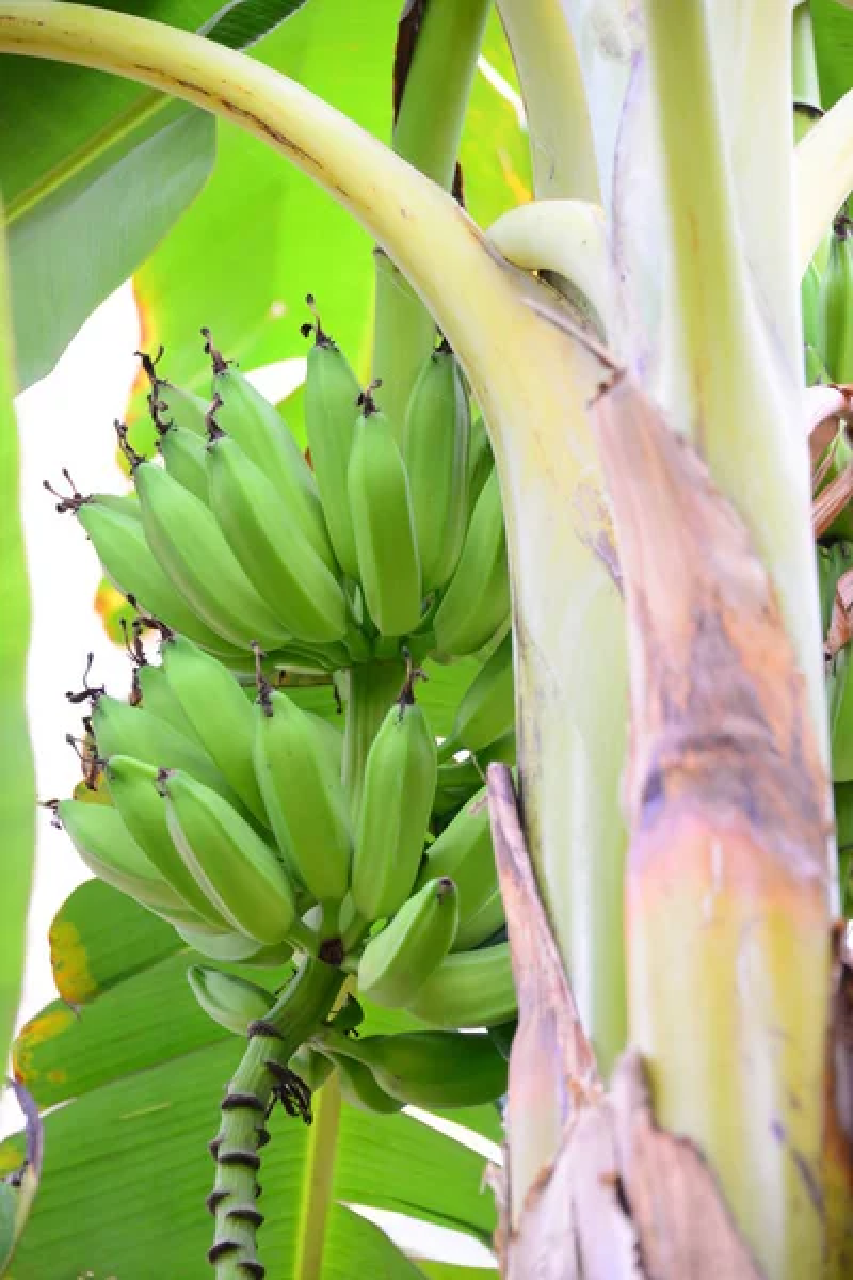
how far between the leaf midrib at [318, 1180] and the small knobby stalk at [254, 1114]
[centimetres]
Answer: I'd say 38.2 cm.
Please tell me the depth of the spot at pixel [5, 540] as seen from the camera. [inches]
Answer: 29.6 in from the camera.
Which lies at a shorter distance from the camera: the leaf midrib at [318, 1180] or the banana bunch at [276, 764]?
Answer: The banana bunch, it seems.
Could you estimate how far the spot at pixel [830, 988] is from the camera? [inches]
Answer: 29.0 in or so.
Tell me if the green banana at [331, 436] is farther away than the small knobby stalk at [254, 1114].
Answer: yes
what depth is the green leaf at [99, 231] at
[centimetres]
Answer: Close to 123.5 cm.
